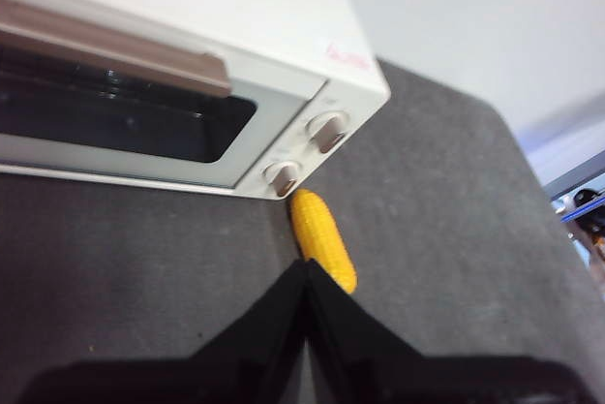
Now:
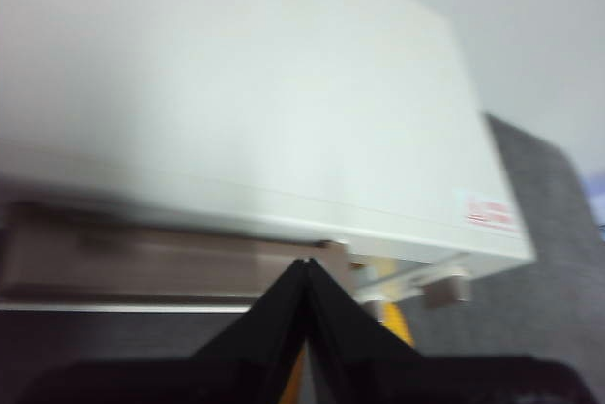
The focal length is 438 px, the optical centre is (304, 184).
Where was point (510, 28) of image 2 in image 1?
out of view
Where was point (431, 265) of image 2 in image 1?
[310, 103]
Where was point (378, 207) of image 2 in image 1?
[242, 30]
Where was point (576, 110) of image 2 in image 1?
[488, 60]
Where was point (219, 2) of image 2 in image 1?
out of view
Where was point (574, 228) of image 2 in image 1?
[502, 162]
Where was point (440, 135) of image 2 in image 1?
[306, 5]
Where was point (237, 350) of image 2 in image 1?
on the gripper
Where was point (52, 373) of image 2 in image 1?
on the gripper
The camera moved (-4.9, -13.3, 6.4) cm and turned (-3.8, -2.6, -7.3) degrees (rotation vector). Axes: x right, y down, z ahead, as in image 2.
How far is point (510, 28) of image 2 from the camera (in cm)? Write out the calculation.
Same point in image 1: out of view, so can't triangulate
Estimated depth ~ 63.4 cm
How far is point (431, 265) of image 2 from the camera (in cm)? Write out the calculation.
Same point in image 1: (310, 103)
Lens distortion: small
Without the rotation = (310, 103) rotated by (3.8, 2.6, 7.3) degrees = (342, 75)
Parallax in y = 75 - 265 = -190 px
Pixels from centre = 75 - 184 = -109 px
Depth = (focal length * move down - pixels from centre * move ahead) / parallax = (438 * (-13.3) - (-109) * 6.4) / (-190) = (-5825.4 - (-697.6)) / (-190) = -5127.8 / (-190) = 27.0 cm
